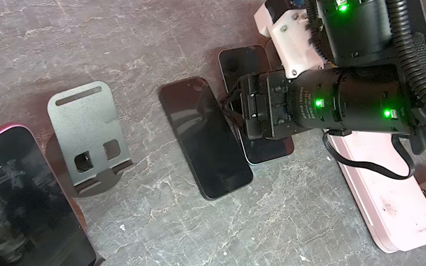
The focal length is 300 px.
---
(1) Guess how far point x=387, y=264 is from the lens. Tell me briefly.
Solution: 40.6 cm or so.
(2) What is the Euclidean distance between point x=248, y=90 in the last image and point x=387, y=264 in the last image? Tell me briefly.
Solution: Straight line: 27.0 cm.
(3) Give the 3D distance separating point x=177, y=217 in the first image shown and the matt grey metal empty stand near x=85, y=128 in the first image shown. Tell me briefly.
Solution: Close to 13.8 cm.
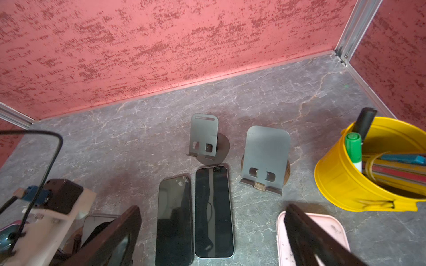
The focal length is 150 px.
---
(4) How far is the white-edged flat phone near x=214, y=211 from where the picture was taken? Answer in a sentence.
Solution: Its depth is about 28.4 cm.
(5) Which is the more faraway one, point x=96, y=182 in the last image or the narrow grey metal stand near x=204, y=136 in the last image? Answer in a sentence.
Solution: Point x=96, y=182 in the last image is the farther one.
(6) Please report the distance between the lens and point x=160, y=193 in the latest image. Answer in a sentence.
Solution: Its depth is about 32.8 cm.
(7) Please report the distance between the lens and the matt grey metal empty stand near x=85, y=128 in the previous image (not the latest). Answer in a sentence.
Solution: The matt grey metal empty stand near x=85, y=128 in the previous image (not the latest) sits about 25.1 cm away.
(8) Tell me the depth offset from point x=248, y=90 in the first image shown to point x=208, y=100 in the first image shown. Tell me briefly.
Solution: By about 7.5 cm.
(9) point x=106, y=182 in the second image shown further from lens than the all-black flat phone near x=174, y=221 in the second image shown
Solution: yes
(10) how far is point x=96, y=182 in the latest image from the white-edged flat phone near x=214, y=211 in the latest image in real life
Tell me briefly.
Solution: About 32.3 cm apart.
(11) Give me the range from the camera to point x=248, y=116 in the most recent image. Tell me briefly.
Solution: Depth: 38.0 cm.
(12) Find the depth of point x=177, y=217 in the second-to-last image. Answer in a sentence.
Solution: The camera is 32.8 cm from point x=177, y=217 in the second-to-last image.
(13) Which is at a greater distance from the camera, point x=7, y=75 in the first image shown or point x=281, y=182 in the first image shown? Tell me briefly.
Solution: Point x=281, y=182 in the first image shown.
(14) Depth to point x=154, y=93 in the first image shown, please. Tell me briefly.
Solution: Somewhere near 38.3 cm.
